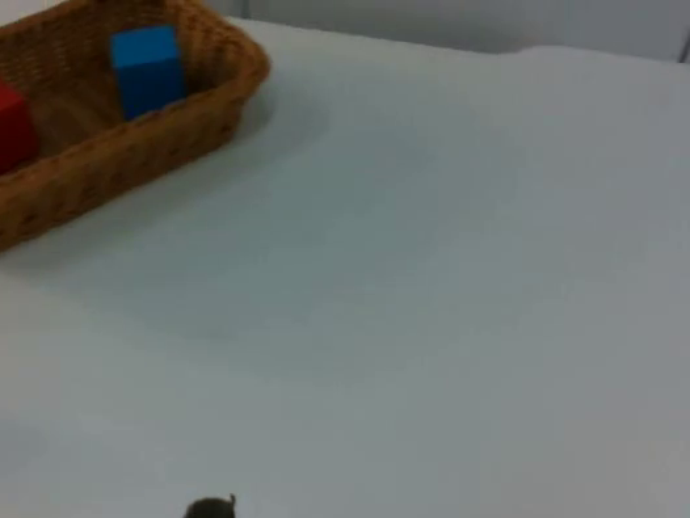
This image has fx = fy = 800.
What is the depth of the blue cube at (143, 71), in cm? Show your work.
True span ≈ 5.0 cm
Edge pixels: (116, 78), (180, 63)
Apparent span = √((180 - 116)² + (78 - 63)²) = 66 px
Distance = focal length · true span / apparent span = 800 · 5.0 / 66 = 60.6 cm
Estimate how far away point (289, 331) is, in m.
0.51
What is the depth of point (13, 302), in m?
0.54
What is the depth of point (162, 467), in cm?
44.9
